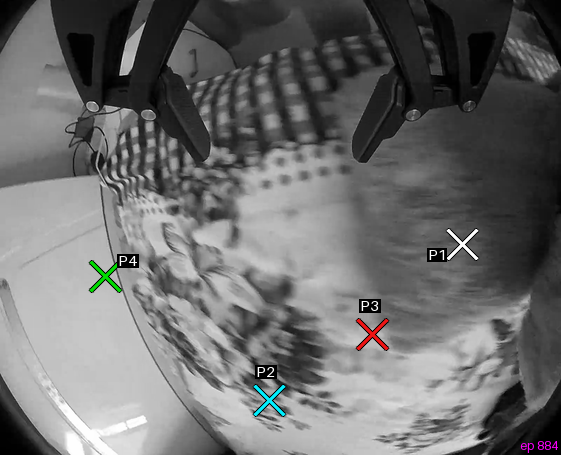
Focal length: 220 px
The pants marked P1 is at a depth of 6 inches.
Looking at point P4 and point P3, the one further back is point P4.
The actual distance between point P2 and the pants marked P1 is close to 15 inches.
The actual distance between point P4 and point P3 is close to 23 inches.
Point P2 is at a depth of 11 inches.
